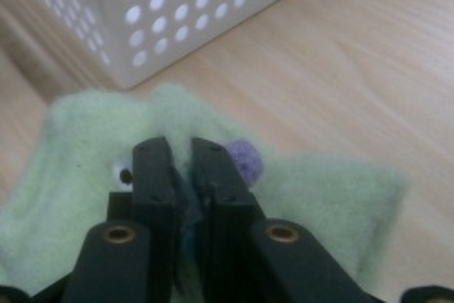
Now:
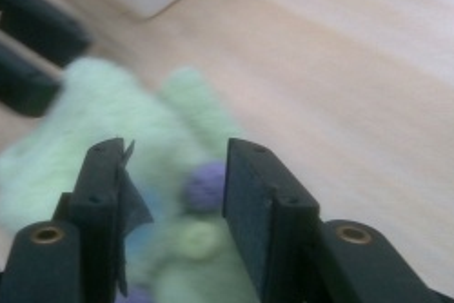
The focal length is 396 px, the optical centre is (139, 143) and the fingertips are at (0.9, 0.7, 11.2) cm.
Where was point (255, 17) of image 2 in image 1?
[224, 102]
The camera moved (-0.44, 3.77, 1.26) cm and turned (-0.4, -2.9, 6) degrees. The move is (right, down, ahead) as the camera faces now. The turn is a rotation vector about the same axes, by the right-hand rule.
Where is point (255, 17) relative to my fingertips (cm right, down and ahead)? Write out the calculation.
Same point in image 1: (224, 102)
Lens distortion: small
With the camera's turn undone = (224, 102) rotated by (0.4, 2.9, -6) degrees = (240, 89)
Shift in y = 89 − 17 = 72 px
Pixels from centre = 89 − 143 = -54 px
Depth = (focal length × move down − pixels from centre × move ahead) / shift = (396 × 3.77 − (-54) × 1.26) / 72 = (1492.92 − (-68.04)) / 72 = 1560.96 / 72 = 21.7 cm
Right of the camera = (x − centre x) × depth / focal length = (255 − 139) × 21.7 / 396 = 6.4 cm
Down from the camera = (y − centre y) × depth / focal length = (17 − 143) × 21.7 / 396 = -6.9 cm
Offset = (right, down, depth) − fingertips = (6.4, -6.9, 21.7) − (0.9, 0.7, 11.2) = (5.5, -7.6, 10.5) cm
Would closing now pinch that exact spot? no
